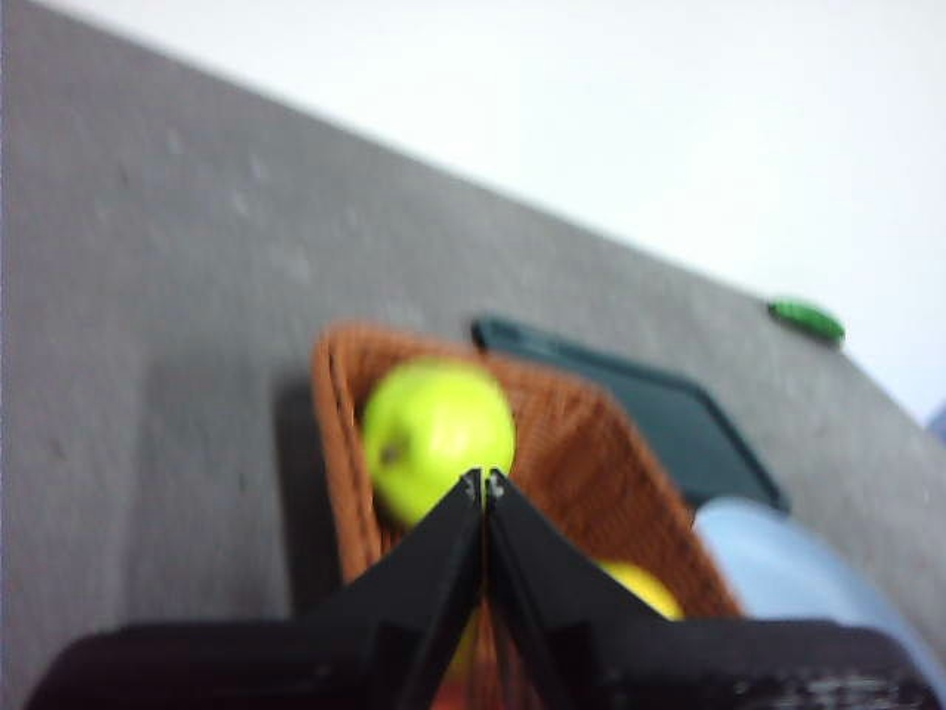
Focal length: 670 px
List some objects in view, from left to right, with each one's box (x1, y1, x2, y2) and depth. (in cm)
brown box: [312, 324, 739, 617]; 39.4 cm
green apple: [362, 358, 516, 525]; 27.5 cm
dark green tray: [473, 317, 789, 512]; 56.1 cm
light blue bowl: [695, 498, 946, 707]; 47.7 cm
green cucumber: [767, 299, 845, 345]; 109.8 cm

